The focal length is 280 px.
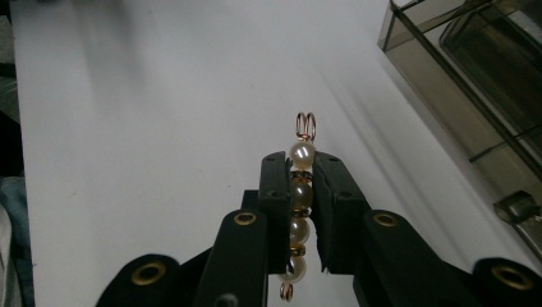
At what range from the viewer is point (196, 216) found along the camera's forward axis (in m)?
0.17

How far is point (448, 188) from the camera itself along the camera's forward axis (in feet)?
0.52

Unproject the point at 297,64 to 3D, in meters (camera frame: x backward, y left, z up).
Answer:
(-0.203, -0.019, 0.065)

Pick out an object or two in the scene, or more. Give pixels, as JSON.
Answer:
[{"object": "pearl bracelet", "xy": [301, 197]}]

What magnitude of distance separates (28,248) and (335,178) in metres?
0.36

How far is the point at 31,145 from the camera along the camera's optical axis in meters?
0.21

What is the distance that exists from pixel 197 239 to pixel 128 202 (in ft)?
0.18

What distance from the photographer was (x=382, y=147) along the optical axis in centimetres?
17.2

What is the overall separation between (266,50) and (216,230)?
13.5cm

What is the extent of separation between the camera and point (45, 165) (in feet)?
0.65

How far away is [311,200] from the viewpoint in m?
0.09

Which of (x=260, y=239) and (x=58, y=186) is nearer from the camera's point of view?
(x=260, y=239)

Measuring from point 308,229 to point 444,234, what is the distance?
105mm

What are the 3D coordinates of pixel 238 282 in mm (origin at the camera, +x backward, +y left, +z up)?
(-49, 6, -23)

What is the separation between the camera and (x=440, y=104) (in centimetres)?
13.2

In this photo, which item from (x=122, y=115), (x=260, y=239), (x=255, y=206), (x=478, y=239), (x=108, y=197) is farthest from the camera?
(x=122, y=115)

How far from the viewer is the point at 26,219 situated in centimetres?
30.6

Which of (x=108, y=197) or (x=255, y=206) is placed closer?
(x=255, y=206)
